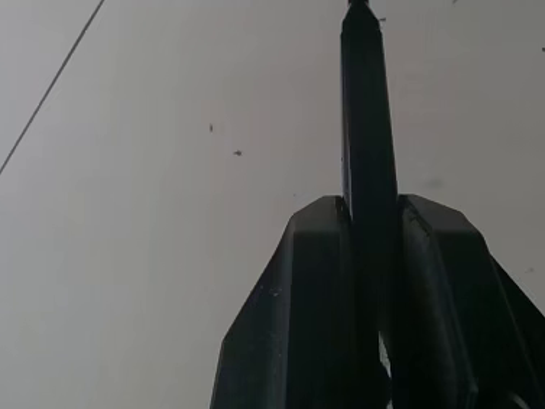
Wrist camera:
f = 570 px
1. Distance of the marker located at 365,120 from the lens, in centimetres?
Roughly 10.0 cm.
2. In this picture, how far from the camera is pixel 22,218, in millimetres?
The camera is 230 mm from pixel 22,218.
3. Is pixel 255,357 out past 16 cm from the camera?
No
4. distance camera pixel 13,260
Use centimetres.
That's 21.9 cm.
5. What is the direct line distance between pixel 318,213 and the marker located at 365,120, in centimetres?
Roughly 2.2 cm.
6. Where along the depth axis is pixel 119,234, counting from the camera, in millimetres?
207 mm.
